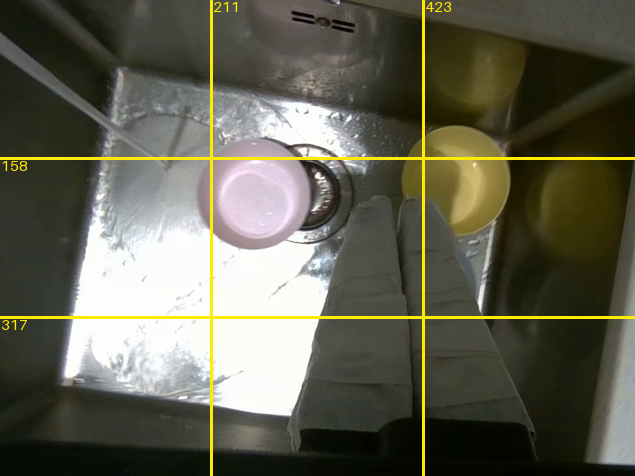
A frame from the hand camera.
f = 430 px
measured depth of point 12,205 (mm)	402
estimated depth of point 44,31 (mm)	398
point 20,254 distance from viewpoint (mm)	420
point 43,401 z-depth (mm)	472
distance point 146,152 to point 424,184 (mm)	327
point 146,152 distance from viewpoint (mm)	514
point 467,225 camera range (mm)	471
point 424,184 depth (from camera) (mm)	488
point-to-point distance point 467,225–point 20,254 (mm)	453
